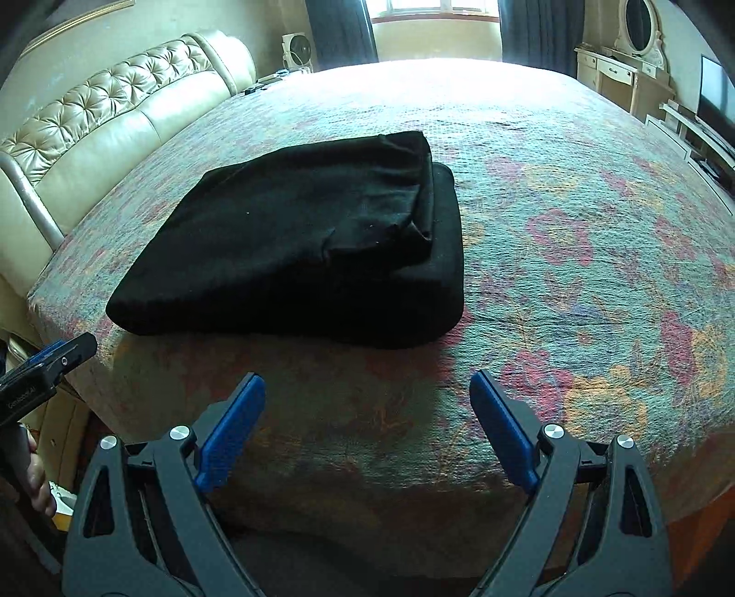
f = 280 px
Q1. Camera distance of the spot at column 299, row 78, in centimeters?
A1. 106.2 centimeters.

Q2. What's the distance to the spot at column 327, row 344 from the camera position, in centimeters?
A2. 17.2 centimeters.

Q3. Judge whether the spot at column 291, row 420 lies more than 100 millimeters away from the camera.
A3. Yes.

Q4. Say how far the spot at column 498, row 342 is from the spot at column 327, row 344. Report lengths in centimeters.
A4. 10.4 centimeters.

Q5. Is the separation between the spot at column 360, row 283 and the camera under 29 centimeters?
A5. Yes.

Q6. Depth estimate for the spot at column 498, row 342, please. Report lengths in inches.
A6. 6.0 inches.

